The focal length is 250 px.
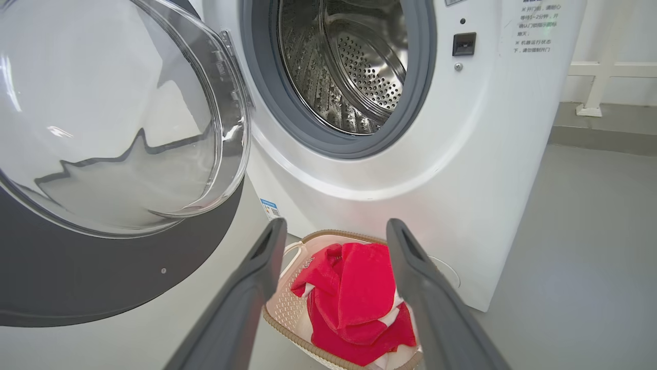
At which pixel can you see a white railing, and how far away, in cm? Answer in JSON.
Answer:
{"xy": [606, 67], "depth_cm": 82.0}

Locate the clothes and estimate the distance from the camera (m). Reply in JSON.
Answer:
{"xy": [353, 293], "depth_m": 0.443}

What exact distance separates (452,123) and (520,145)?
81 millimetres

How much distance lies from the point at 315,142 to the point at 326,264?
0.238m

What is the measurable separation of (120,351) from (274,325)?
49.4cm

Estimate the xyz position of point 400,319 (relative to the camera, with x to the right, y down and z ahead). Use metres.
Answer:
(0.133, 0.212, 0.464)

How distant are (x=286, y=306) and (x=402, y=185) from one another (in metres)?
0.335

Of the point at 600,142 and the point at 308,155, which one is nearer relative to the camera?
the point at 308,155

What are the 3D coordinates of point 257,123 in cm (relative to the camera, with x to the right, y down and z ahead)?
(-15.6, -17.9, 56.0)

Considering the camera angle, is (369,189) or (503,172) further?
(369,189)

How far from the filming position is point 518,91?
0.255m

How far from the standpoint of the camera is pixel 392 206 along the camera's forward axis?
0.449 metres

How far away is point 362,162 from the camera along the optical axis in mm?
457

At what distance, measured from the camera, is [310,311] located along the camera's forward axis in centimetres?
51.5

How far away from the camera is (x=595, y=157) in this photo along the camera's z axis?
0.827 meters

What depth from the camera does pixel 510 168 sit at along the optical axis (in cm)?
30.4

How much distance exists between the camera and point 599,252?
55.9 centimetres

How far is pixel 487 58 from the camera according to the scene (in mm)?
264

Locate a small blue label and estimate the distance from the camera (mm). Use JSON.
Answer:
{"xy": [269, 207], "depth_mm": 742}

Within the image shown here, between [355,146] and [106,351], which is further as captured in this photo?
[106,351]
